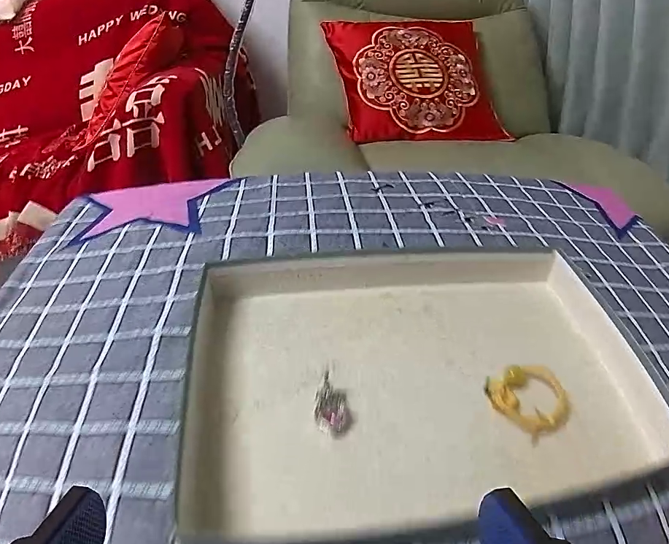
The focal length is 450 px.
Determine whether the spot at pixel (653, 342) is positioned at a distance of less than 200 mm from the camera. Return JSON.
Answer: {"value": false}
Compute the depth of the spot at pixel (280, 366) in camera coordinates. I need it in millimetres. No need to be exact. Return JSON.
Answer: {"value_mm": 280}
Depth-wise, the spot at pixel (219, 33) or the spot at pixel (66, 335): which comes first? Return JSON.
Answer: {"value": "spot at pixel (66, 335)"}
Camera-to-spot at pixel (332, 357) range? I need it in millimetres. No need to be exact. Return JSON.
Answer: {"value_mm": 288}
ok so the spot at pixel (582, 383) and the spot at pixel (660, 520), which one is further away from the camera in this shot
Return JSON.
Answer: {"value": "spot at pixel (582, 383)"}
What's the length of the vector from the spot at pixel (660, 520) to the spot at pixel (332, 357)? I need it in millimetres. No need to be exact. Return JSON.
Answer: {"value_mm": 239}
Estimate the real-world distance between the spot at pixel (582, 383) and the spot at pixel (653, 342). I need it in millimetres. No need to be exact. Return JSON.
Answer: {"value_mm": 113}
